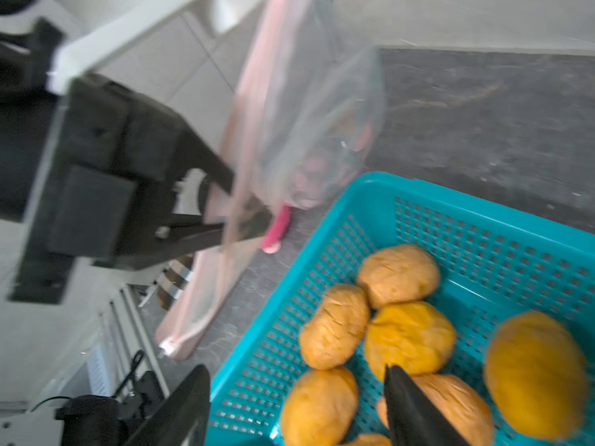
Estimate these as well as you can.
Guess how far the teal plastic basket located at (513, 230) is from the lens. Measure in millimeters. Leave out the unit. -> 213
